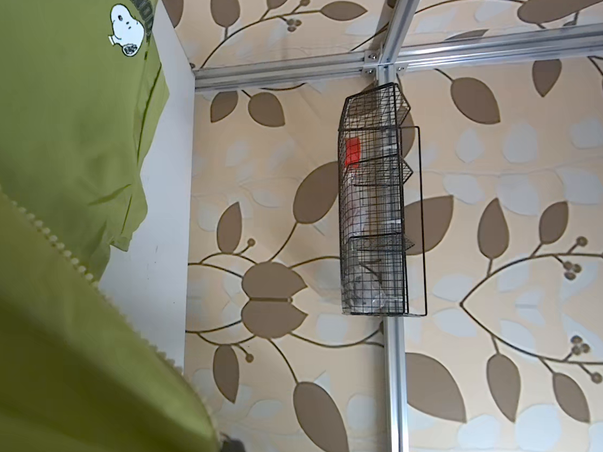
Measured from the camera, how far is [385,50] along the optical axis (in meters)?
0.813

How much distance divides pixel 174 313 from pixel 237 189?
12.47 inches

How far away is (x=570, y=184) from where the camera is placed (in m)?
0.827

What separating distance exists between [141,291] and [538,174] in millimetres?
775

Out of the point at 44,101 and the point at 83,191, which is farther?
the point at 83,191

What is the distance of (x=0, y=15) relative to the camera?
0.639 feet

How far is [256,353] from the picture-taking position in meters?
0.748

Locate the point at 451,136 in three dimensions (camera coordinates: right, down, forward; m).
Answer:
(0.288, -0.165, 0.844)

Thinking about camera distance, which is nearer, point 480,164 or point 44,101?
point 44,101

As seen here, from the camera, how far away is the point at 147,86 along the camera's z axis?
36.0 cm

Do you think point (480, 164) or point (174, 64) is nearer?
point (174, 64)

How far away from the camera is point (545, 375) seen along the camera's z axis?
2.462 ft

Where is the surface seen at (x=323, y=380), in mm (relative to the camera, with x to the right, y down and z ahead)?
(38, 295, 741)

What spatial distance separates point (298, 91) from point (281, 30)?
138 mm

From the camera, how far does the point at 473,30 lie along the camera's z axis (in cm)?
83.3

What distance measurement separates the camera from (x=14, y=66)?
211 mm

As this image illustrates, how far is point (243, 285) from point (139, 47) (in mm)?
541
